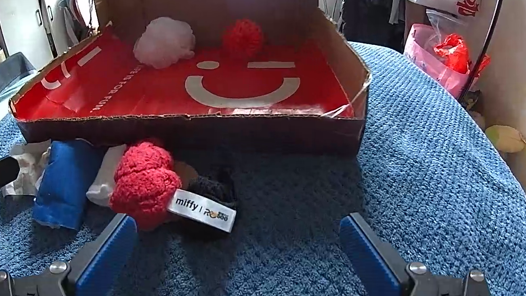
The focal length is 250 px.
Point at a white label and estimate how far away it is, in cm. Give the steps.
Pixel: (204, 210)
Edges: (171, 199), (234, 221)
Span in the image = √((234 − 171)² + (221 − 199)²) = 67 px
True span ≈ 3.5 cm
Distance = focal length × true span / span in the image = 250 × 3.5 / 67 = 13.1 cm
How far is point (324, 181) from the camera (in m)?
0.166
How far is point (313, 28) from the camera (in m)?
0.326
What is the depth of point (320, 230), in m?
0.137
